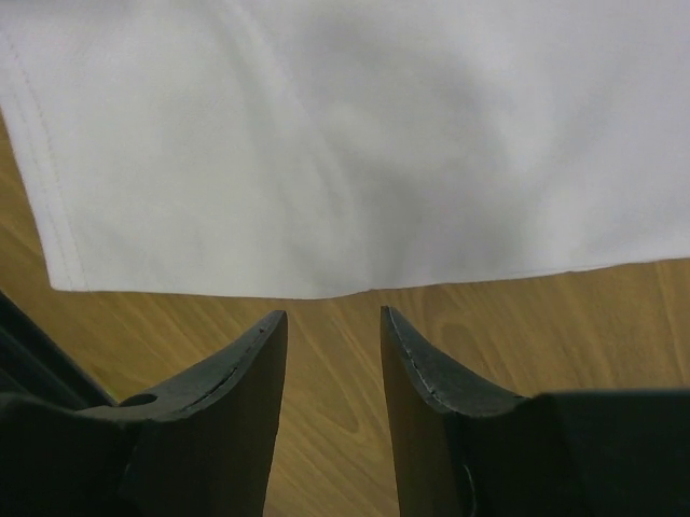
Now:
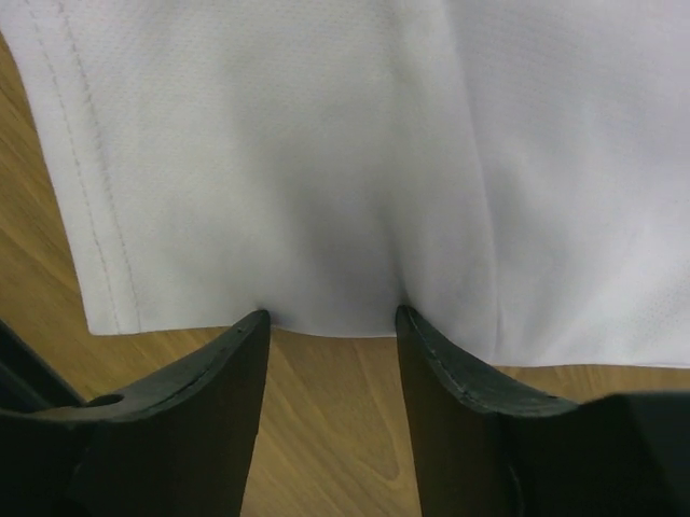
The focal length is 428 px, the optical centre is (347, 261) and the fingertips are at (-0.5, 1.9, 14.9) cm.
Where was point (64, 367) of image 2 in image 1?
[65, 342]
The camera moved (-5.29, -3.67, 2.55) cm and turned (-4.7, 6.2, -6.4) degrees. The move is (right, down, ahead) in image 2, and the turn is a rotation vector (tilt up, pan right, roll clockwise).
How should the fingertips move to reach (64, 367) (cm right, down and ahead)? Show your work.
Same point in image 1: (65, 342)
Lens distortion: small
Without the rotation = (65, 342) rotated by (4.7, -6.2, 6.4) degrees = (-10, 275)
Disparity in y = 275 − 367 = -92 px
Pixels from centre = 275 − 261 = 14 px
Depth = (focal length × move down − pixels from centre × move ahead) ÷ disparity = (428 × (-3.67) − 14 × 2.55) ÷ (-92) = (-1570.76 − 35.7) ÷ (-92) = -1606.46 ÷ (-92) = 17.5 cm
Right of the camera ≈ -11.8 cm
Down from the camera ≈ 4.4 cm
From the fingertips = (right, down, depth) − fingertips = (-11.8, 4.4, 17.5) − (-0.5, 1.9, 14.9) = (-11.3, 2.5, 2.6) cm
Is that point where the fingertips would close? no
